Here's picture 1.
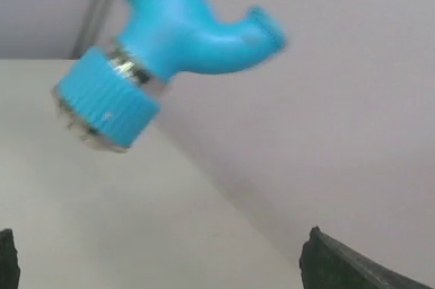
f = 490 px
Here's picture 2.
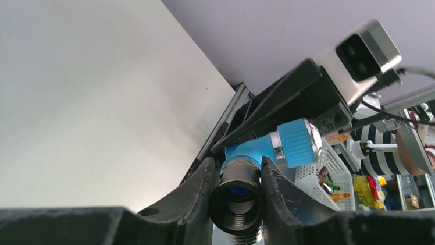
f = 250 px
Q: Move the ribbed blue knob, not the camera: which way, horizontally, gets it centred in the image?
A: left
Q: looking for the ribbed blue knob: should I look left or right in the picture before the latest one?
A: left
